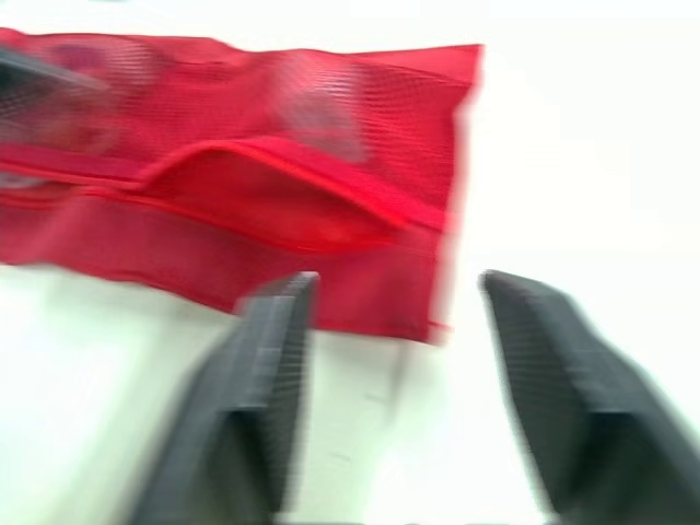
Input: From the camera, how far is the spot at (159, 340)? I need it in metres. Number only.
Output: 0.160
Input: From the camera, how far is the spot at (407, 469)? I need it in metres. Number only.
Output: 0.127
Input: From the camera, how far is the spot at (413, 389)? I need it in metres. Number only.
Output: 0.139
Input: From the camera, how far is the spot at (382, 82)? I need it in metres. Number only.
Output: 0.205
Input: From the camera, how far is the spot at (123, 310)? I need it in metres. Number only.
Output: 0.169
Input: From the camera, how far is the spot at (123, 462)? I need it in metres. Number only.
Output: 0.140
